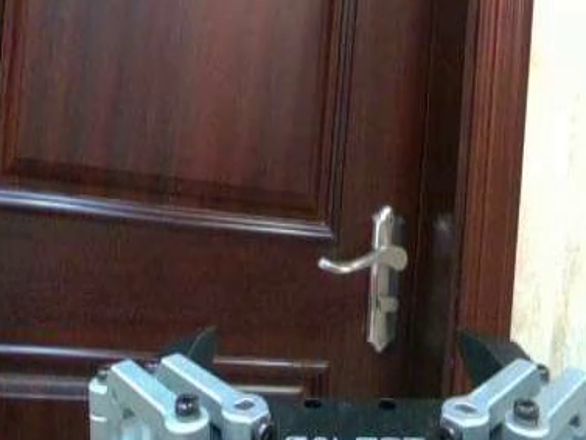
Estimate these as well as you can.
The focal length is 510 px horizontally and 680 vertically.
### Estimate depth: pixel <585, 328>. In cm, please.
~62.8 cm

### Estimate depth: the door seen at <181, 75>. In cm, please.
~62.8 cm

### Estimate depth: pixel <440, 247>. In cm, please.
~61.4 cm

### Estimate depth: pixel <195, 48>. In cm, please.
~62.9 cm

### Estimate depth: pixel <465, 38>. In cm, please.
~59.7 cm

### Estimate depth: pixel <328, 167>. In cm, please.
~66.0 cm

